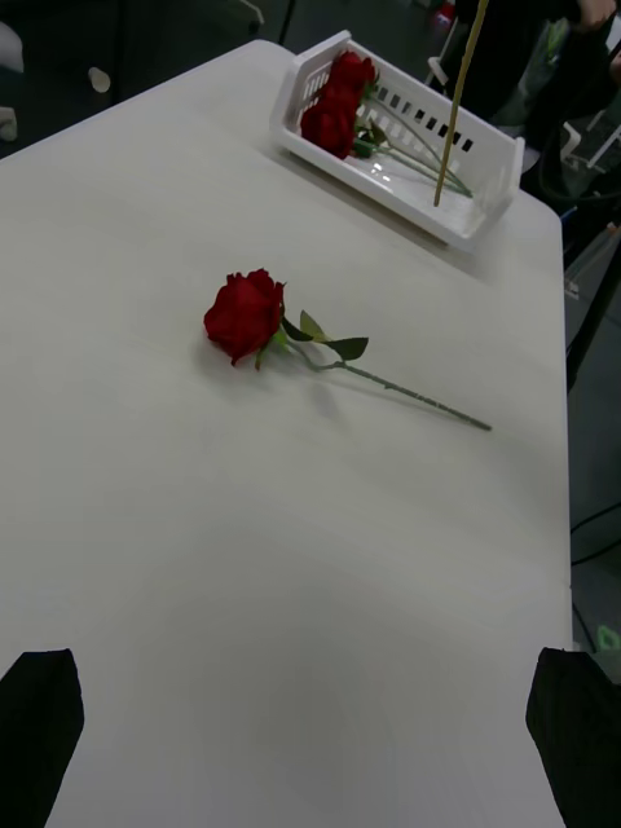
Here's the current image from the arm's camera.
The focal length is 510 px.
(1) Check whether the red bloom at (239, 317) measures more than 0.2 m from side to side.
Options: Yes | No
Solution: No
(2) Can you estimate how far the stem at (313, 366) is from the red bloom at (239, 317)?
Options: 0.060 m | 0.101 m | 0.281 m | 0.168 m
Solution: 0.101 m
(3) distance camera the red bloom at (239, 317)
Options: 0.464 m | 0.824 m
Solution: 0.464 m
